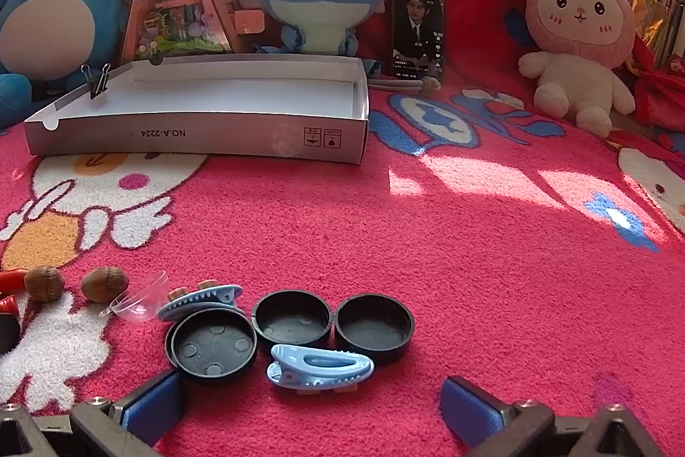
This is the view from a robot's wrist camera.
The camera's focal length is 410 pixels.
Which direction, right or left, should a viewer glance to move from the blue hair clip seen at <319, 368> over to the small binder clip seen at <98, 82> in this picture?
Left
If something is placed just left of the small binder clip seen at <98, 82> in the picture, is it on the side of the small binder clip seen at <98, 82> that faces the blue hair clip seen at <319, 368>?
No
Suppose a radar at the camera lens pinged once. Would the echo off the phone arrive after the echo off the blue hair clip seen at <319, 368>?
Yes
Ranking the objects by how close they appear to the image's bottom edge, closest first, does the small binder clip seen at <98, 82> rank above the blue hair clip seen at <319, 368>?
No
